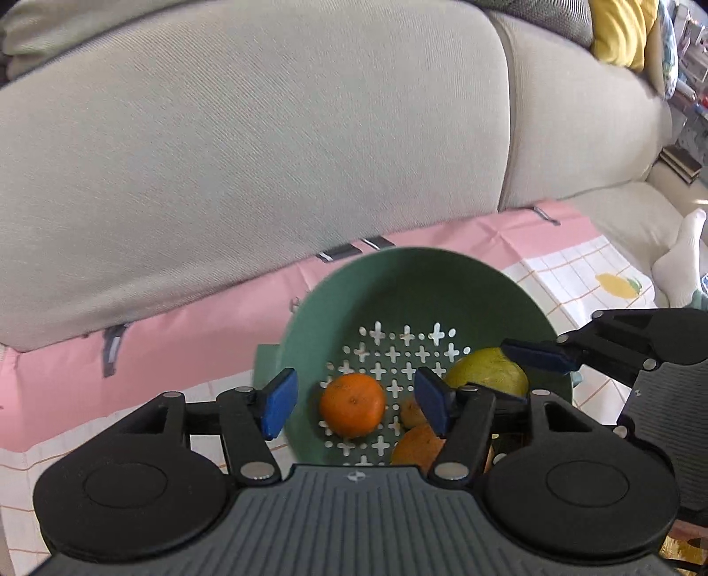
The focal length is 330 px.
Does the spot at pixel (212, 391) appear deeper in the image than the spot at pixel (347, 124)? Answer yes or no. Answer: no
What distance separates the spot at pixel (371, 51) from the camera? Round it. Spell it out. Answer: eleven inches
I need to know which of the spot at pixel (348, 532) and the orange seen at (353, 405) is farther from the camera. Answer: the orange seen at (353, 405)
